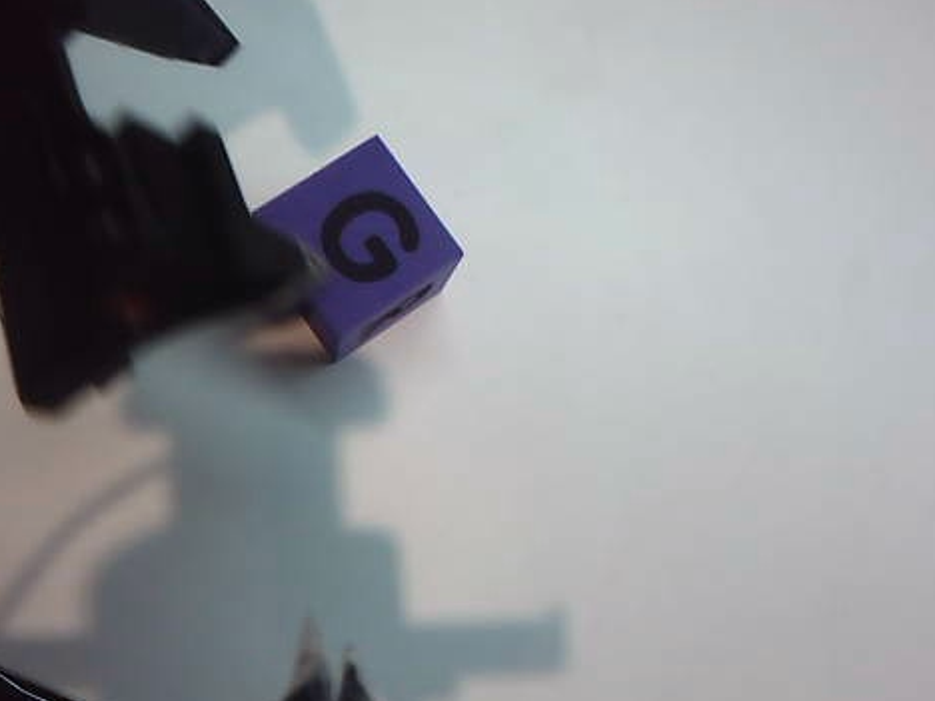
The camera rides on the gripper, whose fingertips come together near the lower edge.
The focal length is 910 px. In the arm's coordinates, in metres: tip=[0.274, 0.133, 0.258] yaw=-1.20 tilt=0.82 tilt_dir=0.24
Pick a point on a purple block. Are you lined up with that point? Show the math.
Purple block: pixel (358, 210)
Spot straight below the gripper: (309, 598)
Error right in the image: about 0.010 m
Error up in the image: about 0.124 m
Image right, in the arm's axes = (cos(yaw), sin(yaw)) = (cos(-1.20), sin(-1.20)) = (0.362, -0.932)
Image up, in the arm's axes = (-sin(yaw), cos(yaw)) = (0.932, 0.362)
Move = error right * image right + error up * image up = 0.010 * (0.362, -0.932) + 0.124 * (0.932, 0.362) = (0.119, 0.036) m
Goal = tip + move = (0.274, 0.133) + (0.119, 0.036) = (0.393, 0.169) m
Length of the move = sqrt(0.119^2 + 0.036^2) = 0.124 m
Lined up (within 0.02 m)? 0.124 >= 0.02, so no
